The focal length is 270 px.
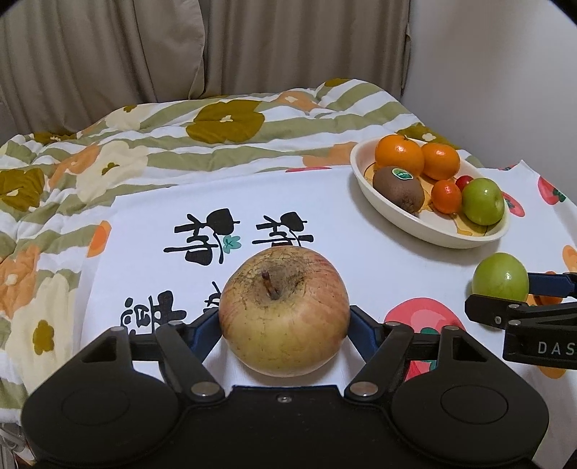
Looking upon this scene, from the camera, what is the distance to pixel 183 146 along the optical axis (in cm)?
71.8

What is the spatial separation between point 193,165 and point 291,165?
0.259 m

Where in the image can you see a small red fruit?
(464, 181)

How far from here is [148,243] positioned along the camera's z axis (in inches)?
8.90

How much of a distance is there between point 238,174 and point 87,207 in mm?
417

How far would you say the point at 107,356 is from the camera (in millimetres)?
76

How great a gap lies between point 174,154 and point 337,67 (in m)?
0.980

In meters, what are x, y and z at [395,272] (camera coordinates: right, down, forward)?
(0.092, 0.018, 0.209)

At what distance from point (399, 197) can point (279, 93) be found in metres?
1.104

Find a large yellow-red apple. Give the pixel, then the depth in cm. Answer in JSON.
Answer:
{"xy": [284, 312], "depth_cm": 11.4}

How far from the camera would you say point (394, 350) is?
8.0cm

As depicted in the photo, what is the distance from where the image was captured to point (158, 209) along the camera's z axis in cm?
25.9

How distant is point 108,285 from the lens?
0.192 m

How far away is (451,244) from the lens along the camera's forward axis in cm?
20.4

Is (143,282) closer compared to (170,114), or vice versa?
(143,282)

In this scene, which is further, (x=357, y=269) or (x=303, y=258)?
(x=357, y=269)

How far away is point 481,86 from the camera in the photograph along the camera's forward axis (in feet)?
2.297

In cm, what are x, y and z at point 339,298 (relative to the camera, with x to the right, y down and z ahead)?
(2.6, 2.2, 12.3)

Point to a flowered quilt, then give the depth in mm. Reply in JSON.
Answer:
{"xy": [108, 152], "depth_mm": 685}
